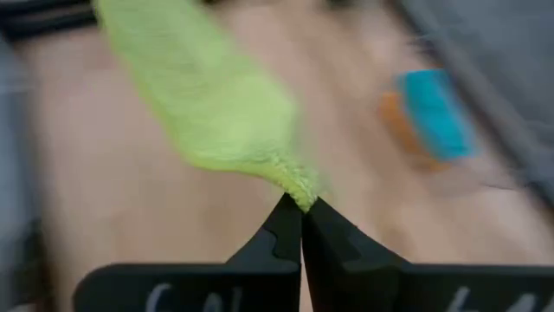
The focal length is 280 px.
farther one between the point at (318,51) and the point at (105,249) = the point at (318,51)
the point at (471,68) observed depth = 0.582 meters
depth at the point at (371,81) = 0.542 meters
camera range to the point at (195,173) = 0.437 meters
